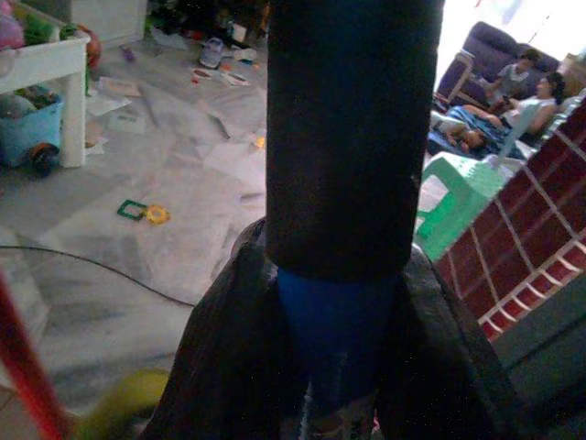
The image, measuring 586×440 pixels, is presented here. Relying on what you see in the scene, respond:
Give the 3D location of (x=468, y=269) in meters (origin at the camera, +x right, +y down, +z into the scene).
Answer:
(0.214, 0.064, 0.455)

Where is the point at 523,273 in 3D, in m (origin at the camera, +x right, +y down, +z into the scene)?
(0.225, 0.056, 0.364)

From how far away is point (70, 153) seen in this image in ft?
3.768

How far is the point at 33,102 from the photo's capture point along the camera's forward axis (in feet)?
3.537

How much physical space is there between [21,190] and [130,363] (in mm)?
606

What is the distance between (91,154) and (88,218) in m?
0.312

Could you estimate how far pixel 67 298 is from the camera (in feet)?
2.863

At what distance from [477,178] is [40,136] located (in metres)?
1.339

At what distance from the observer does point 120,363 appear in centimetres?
81.3

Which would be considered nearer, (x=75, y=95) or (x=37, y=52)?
(x=37, y=52)

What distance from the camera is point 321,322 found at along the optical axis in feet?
0.200

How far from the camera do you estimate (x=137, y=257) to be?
3.348 feet

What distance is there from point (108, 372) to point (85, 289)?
0.219m

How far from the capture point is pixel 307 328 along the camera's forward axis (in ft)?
0.203

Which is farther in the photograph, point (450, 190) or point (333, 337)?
point (450, 190)

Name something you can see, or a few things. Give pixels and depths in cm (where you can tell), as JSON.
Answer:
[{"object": "green stool", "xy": [458, 196], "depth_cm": 115.2}, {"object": "blue broom handle", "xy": [335, 312]}]

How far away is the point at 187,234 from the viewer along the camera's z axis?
1.146 metres

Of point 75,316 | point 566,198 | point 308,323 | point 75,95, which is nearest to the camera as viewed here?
point 308,323
